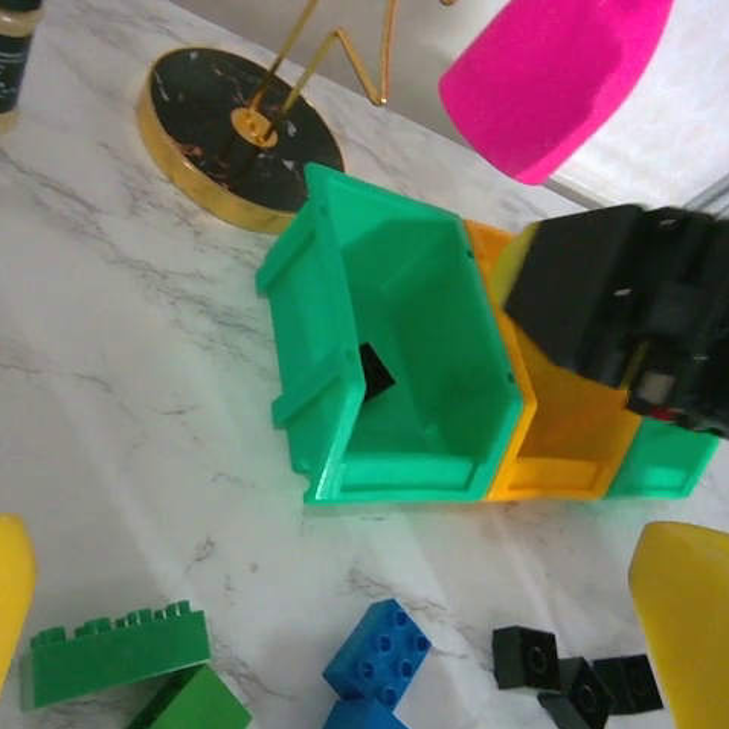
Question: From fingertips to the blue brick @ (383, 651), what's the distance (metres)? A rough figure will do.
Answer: 0.22 m

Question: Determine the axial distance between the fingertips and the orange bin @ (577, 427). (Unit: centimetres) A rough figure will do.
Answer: 29 cm

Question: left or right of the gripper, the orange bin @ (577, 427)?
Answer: right

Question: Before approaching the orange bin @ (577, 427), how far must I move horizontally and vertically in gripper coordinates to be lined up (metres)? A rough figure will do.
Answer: 0.18 m to the right and 0.18 m down

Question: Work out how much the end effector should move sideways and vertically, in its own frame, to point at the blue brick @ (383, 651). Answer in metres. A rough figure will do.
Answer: 0.02 m to the right and 0.18 m down

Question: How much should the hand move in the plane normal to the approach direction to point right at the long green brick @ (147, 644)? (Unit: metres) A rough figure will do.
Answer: 0.07 m to the left and 0.13 m down

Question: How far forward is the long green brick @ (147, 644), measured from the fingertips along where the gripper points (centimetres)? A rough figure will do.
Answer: 7 cm

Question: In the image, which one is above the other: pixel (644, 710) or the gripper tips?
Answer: the gripper tips

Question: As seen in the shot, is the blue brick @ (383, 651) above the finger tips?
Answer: no

